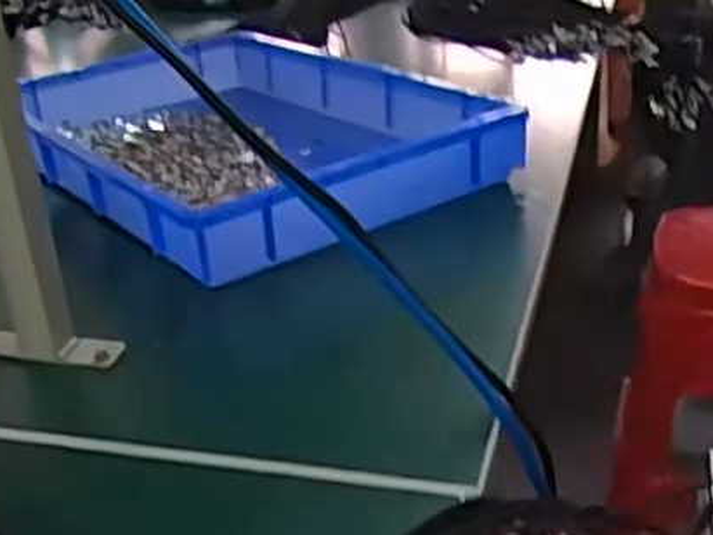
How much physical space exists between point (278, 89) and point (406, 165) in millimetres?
466

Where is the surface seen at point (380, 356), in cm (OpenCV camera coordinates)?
(2.1, 7.7, 86.1)

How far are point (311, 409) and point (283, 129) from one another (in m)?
0.424

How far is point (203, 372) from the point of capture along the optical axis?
0.815m

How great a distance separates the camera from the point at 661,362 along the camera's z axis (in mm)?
1461

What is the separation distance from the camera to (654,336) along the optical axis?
145.2cm

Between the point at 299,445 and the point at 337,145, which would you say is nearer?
the point at 299,445

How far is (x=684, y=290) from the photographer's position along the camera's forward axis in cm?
137.5

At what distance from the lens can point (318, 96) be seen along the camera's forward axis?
1.212 m

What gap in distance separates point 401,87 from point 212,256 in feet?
1.243

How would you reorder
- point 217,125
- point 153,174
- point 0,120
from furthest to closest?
point 217,125, point 153,174, point 0,120

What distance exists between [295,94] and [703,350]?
673 millimetres

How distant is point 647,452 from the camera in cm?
155.7

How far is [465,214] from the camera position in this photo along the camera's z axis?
0.945m

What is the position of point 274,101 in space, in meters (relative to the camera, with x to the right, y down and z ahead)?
(-0.104, -0.212, 1.276)

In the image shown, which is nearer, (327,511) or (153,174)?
(327,511)

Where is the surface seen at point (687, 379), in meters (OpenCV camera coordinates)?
(0.475, 0.161, 1.456)

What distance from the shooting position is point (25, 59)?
83.48 inches

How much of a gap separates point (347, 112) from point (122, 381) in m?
0.521

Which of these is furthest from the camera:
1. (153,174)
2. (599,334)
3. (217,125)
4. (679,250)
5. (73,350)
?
(599,334)

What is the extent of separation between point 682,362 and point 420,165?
0.735 meters

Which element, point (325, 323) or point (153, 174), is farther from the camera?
point (153, 174)

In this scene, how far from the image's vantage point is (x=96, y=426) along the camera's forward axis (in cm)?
72.9
